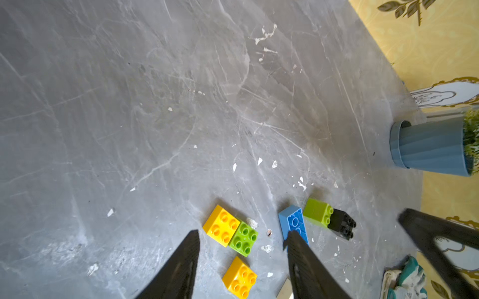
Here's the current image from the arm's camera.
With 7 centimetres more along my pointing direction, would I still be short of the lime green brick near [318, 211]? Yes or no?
yes
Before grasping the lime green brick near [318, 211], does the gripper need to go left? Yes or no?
no
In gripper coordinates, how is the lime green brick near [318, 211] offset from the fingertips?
right: 12.8 centimetres, down: 12.6 centimetres, forward: 13.6 centimetres
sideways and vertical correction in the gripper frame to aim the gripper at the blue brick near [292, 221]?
right: 7.8 centimetres, down: 12.2 centimetres
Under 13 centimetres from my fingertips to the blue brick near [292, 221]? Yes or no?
no
